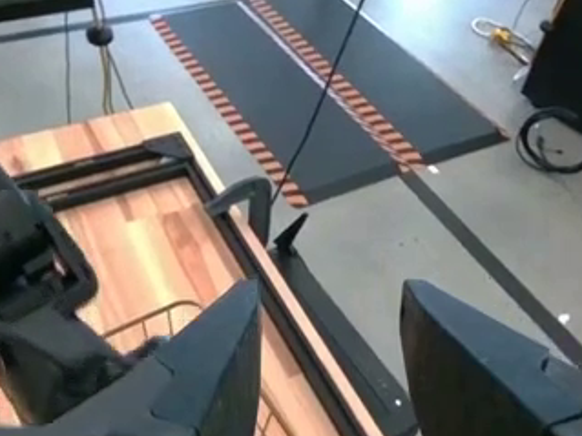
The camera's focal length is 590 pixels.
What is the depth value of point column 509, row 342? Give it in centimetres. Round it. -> 8 cm
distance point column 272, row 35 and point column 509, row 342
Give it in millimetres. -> 2859 mm
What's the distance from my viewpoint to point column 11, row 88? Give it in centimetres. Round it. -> 233 cm
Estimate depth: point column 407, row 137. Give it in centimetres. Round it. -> 235 cm
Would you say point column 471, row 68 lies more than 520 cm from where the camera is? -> no
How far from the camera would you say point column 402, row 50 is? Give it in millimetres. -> 2833 mm
